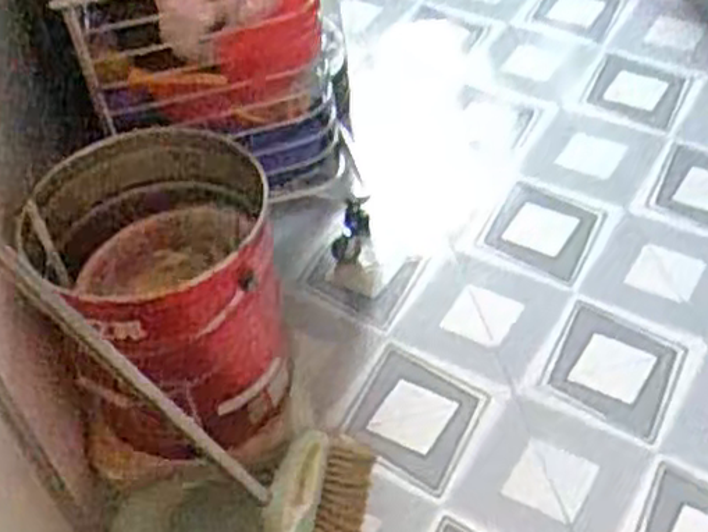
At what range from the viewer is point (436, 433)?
131.0 cm

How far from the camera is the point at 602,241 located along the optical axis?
1511mm

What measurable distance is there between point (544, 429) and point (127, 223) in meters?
0.602

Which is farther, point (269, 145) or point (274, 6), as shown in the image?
point (269, 145)

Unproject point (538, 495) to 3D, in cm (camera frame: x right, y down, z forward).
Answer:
(23.4, 28.9, 124.2)

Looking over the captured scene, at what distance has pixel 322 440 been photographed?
123.8cm

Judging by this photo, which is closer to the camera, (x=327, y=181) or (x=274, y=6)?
(x=274, y=6)

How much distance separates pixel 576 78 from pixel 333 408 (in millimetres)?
828

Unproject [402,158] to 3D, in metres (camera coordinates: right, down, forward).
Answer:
(0.091, -0.201, 1.836)

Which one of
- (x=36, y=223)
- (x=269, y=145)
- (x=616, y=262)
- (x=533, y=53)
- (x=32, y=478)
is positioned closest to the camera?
(x=32, y=478)

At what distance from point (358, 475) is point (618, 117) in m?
0.768

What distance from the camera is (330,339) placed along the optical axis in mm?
1413

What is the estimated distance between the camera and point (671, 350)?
1370 millimetres

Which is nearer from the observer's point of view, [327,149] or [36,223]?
[36,223]

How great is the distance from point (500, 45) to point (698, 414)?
0.822 metres

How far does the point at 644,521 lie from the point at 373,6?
41.80 inches

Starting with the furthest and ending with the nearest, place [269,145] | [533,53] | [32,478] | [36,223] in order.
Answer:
[533,53]
[269,145]
[36,223]
[32,478]

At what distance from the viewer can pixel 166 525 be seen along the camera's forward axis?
116.6 cm

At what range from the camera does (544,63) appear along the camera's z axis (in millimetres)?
1816

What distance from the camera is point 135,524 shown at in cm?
117.4

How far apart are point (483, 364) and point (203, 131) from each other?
0.506m

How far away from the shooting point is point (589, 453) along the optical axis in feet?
4.167

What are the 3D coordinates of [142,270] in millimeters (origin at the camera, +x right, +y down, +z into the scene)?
(-262, 6, 1225)
